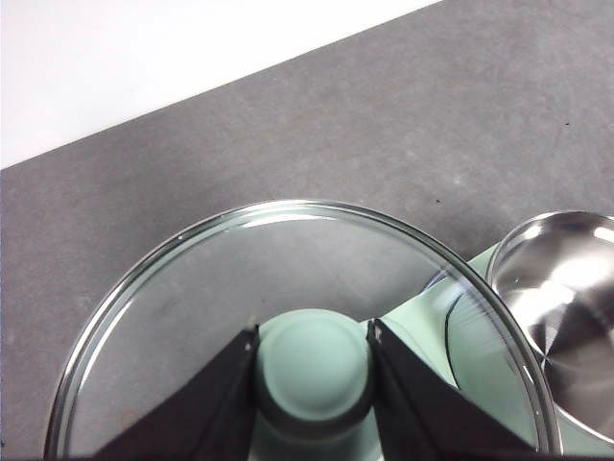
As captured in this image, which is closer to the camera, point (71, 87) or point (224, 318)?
point (224, 318)

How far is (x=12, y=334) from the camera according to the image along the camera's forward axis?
384 millimetres

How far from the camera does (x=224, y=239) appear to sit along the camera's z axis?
16.6cm

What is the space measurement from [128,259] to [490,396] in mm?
342

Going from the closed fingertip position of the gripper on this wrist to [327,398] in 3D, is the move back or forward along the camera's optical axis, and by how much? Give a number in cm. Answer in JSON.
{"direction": "back", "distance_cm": 2.5}

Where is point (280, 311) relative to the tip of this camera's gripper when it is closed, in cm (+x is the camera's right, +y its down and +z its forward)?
(-1.7, 0.8, 7.9)

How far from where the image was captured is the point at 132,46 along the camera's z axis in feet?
1.463

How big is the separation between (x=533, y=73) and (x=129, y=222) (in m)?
0.558

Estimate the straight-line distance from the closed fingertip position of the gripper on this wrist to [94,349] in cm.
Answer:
7.5

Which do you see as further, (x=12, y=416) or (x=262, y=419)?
(x=12, y=416)

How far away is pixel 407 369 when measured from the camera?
9.2 cm

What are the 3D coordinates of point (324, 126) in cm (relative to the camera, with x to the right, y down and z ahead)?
(1.3, -12.9, 53.6)

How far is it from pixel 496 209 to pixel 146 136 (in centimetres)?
40.8

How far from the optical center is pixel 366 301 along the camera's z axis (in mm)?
361

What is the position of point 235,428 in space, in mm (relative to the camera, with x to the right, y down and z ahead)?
(-17, 42, 94)

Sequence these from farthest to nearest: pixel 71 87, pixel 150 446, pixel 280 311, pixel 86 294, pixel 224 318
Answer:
pixel 71 87 > pixel 86 294 > pixel 280 311 > pixel 224 318 > pixel 150 446

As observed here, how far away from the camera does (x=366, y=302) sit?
1.180 feet

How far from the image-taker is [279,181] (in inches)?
19.20

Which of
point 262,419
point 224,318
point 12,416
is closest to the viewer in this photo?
point 262,419

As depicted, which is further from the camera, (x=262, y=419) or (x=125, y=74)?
(x=125, y=74)

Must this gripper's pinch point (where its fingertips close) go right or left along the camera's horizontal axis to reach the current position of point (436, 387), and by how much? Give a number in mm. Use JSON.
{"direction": "right", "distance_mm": 23}

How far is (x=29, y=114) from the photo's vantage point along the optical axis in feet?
1.443

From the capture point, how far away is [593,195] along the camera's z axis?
19.55 inches

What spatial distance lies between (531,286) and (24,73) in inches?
19.14

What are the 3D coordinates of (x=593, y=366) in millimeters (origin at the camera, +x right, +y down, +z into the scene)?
(221, 107, 347)

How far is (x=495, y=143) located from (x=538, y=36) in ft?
0.810
